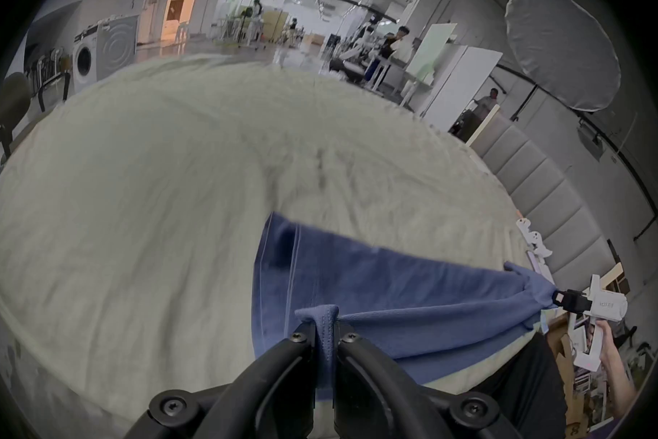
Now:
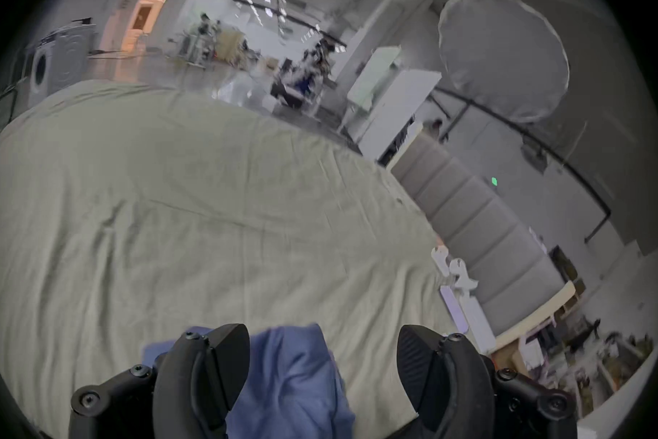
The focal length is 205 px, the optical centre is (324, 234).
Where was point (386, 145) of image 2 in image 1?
[453, 121]
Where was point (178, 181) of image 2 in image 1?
[348, 137]
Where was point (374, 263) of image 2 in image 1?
[491, 223]
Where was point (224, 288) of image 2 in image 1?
[431, 225]
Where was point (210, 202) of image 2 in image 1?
[384, 158]
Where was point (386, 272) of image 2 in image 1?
[498, 231]
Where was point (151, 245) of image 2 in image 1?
[366, 186]
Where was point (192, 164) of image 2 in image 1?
[347, 124]
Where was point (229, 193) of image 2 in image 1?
[390, 152]
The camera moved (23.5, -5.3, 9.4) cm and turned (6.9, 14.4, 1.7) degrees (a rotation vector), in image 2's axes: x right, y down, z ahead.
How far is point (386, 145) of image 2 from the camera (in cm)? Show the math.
In image 1: (453, 121)
Lens distortion: too large to triangulate
Depth ≈ 267.6 cm
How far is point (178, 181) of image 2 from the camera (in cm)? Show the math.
In image 1: (348, 137)
Lens distortion: too large to triangulate
Depth ≈ 33.8 cm
